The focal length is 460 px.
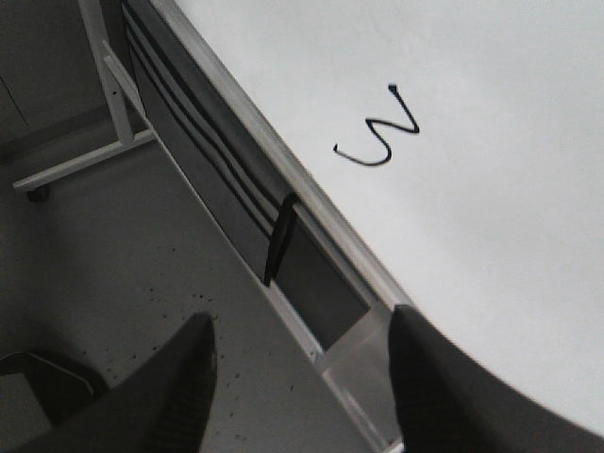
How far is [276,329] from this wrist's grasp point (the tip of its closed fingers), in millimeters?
1067

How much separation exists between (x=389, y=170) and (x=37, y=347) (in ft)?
3.417

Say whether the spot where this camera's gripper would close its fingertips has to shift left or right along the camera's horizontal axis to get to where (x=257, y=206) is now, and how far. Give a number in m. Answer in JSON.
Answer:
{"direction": "left", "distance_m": 0.060}

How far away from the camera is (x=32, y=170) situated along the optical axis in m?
1.224

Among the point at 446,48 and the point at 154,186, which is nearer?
the point at 446,48

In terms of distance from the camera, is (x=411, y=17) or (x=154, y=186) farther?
(x=154, y=186)

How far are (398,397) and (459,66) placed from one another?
0.232m

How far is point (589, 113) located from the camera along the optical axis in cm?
24.6

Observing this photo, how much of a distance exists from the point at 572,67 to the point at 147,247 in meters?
1.112

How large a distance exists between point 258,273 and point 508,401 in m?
0.655

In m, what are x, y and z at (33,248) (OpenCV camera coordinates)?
(-0.677, 0.079, 1.158)

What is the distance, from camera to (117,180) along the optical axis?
1.274 metres

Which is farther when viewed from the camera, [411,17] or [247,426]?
[247,426]

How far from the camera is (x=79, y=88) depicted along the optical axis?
1122mm

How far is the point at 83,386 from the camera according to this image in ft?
3.087

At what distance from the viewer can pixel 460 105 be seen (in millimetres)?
286

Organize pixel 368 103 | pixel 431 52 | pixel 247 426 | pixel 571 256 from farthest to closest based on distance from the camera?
1. pixel 247 426
2. pixel 368 103
3. pixel 431 52
4. pixel 571 256

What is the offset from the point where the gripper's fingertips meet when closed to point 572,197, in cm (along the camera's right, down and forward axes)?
(14.6, -4.2, 14.0)

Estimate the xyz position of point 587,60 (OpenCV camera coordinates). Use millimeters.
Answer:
(147, -81, 243)

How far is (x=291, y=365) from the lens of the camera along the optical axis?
44.05 inches

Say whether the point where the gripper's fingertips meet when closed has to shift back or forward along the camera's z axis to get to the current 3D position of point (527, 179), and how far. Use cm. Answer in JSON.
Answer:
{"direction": "forward", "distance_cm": 15.2}

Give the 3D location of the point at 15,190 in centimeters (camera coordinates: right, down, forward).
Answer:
(-74.9, -6.9, 120.3)

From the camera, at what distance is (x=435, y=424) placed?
0.085 m

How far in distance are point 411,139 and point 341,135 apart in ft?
0.183

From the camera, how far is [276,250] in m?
0.597

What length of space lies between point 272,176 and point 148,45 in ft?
0.896

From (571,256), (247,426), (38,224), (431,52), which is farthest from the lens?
(38,224)
